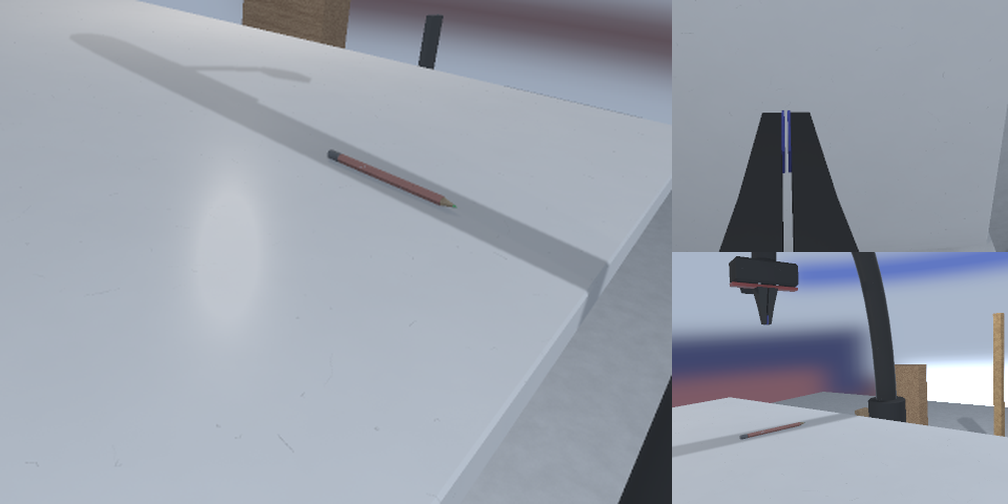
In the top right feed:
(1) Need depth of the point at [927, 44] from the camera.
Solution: roughly 370 mm
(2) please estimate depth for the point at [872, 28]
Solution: roughly 351 mm
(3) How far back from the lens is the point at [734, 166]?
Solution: roughly 505 mm
